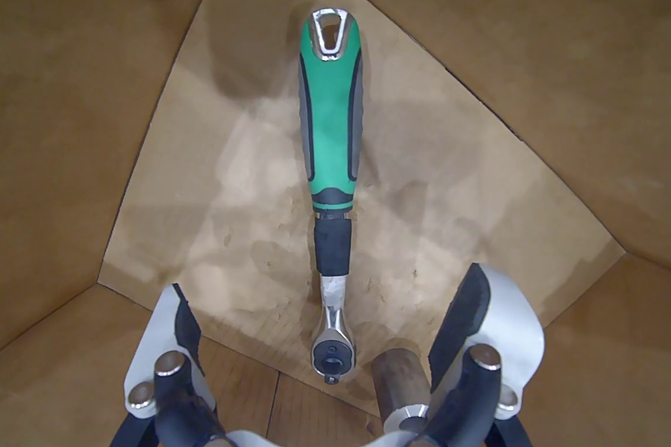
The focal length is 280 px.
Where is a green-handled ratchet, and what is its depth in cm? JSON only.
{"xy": [330, 66], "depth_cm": 12.2}
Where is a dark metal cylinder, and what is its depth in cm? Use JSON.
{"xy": [401, 383], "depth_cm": 18.8}
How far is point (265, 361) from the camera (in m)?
0.217
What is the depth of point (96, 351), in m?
0.153
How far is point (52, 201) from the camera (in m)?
0.117
